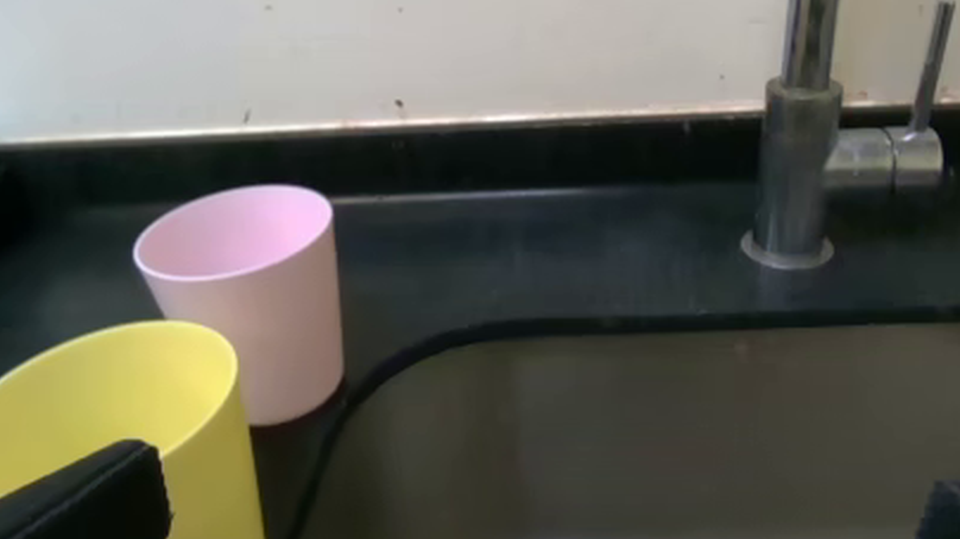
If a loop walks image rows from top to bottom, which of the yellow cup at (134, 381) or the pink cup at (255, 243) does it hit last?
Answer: the yellow cup
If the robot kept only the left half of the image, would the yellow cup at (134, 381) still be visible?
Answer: yes
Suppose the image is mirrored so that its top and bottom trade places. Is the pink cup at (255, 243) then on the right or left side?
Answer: left
